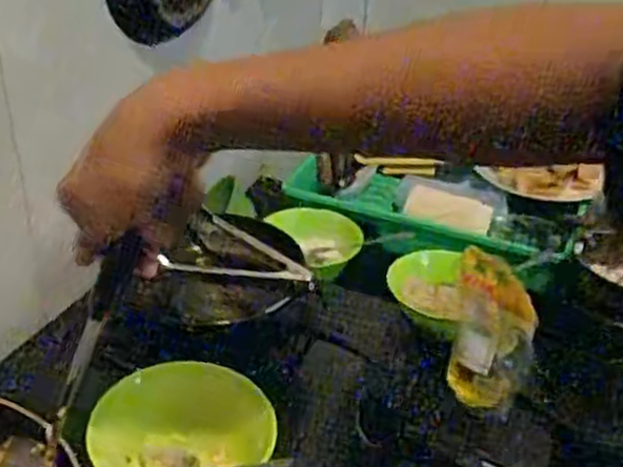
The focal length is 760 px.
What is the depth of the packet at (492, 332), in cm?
84.4
